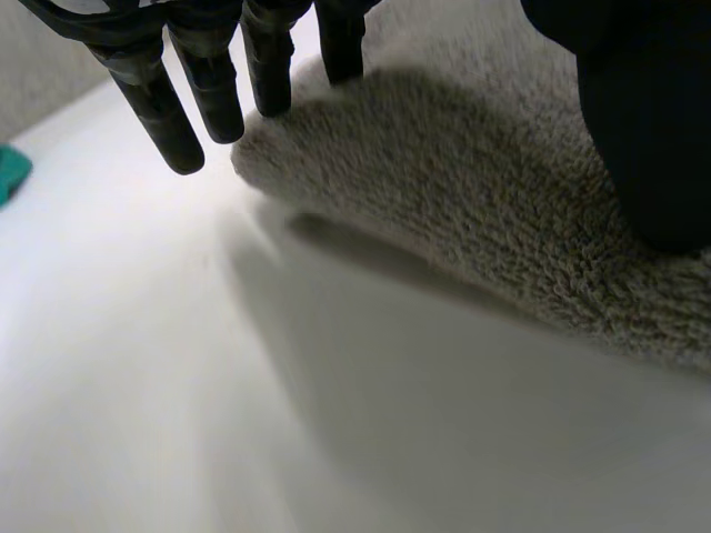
The point at [41, 312] sits 242 mm from the camera.
The segment joining the point at [199, 220] and the point at [19, 273] has a length of 140 mm.
Of the point at [19, 273] and the point at [29, 185], the shallower in depth is the point at [19, 273].
In this image, the depth of the point at [54, 223] is roughly 307 mm.
From the viewpoint of this photo, the point at [78, 87] is 572 mm away.
